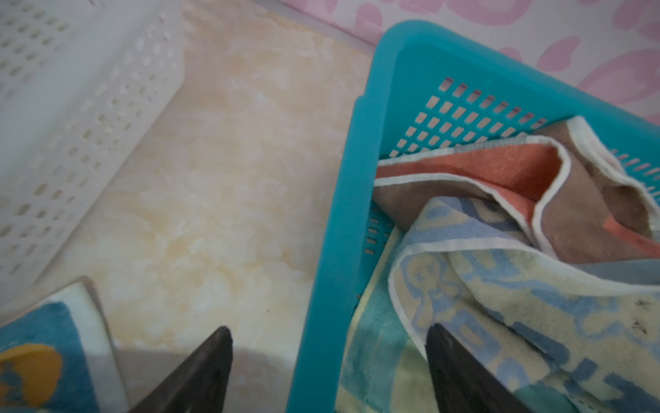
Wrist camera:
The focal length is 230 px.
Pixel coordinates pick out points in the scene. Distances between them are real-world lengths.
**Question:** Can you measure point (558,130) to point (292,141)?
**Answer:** 7.6 inches

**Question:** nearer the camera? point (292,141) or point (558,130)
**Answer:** point (558,130)

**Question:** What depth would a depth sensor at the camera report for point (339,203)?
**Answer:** 3.8 inches

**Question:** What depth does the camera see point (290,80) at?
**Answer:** 8.9 inches

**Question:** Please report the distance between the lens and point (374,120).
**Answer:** 4.4 inches

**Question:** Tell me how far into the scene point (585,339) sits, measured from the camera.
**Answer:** 5.7 inches

